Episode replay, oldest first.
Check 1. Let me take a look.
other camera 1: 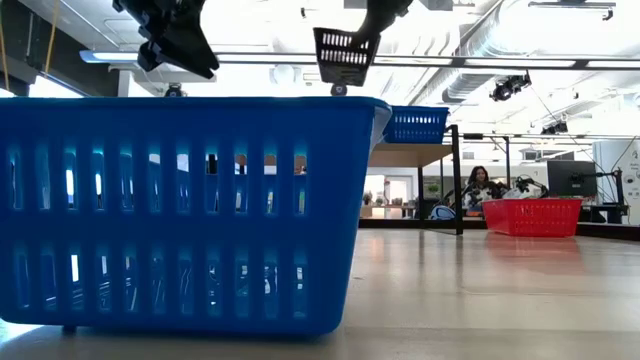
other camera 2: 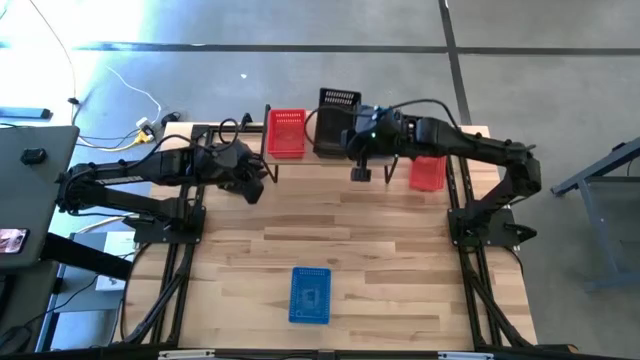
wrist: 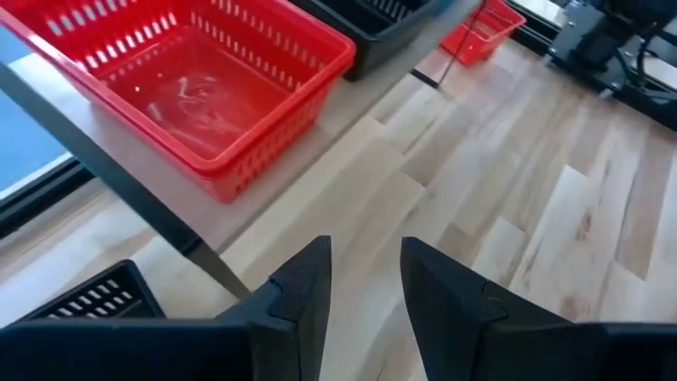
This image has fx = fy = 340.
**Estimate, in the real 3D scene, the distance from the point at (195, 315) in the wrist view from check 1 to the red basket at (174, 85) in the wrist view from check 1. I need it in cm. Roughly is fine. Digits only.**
20

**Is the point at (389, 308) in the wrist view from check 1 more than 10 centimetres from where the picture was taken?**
yes

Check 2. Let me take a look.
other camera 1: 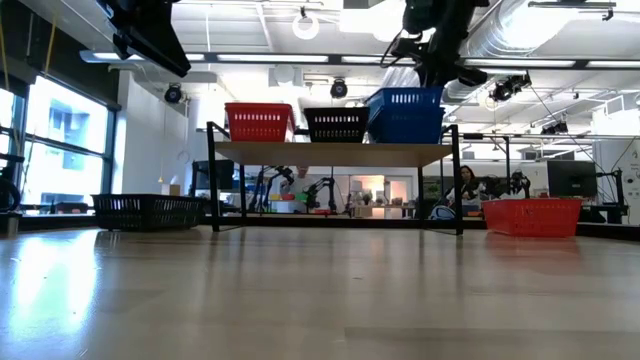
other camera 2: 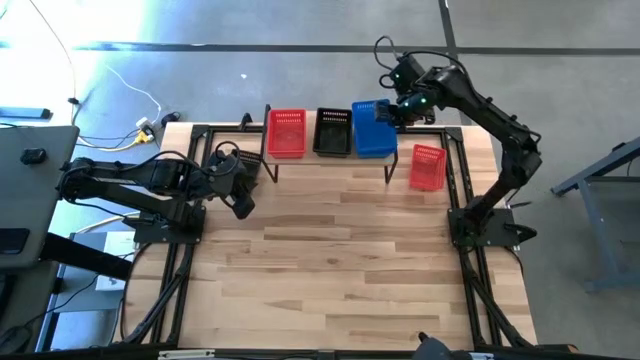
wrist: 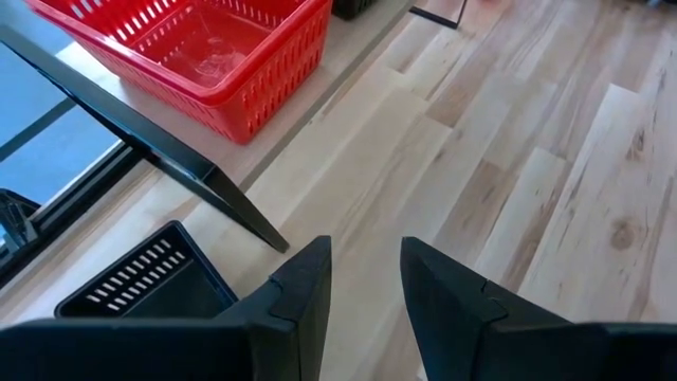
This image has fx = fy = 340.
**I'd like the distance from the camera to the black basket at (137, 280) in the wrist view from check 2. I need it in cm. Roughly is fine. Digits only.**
31

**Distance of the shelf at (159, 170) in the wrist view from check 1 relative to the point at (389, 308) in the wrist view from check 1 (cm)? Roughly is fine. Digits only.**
24

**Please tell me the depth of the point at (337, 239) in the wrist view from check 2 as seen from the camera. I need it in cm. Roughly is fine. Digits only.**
35

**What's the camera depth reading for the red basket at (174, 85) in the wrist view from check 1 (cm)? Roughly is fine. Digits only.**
24

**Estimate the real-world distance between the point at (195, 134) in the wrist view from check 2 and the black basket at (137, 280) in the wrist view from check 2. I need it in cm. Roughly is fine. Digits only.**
17

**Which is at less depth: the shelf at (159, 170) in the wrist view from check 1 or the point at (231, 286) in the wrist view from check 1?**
shelf at (159, 170) in the wrist view from check 1

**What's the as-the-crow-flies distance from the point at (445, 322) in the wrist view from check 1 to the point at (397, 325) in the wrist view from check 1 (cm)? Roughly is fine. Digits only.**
28

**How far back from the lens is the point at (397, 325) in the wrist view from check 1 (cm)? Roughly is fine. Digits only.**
33

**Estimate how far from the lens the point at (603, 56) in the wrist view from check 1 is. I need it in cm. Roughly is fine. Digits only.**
54

